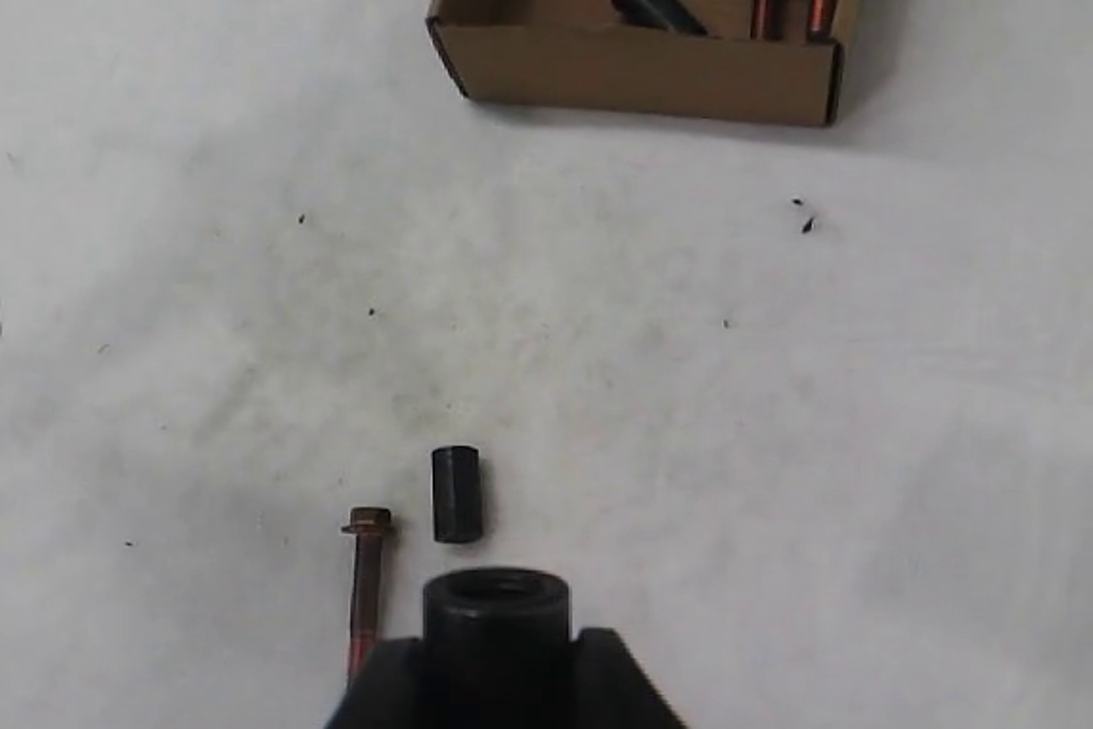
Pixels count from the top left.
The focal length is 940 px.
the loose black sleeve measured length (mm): 36
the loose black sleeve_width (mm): 19
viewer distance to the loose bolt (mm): 360
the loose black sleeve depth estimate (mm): 350
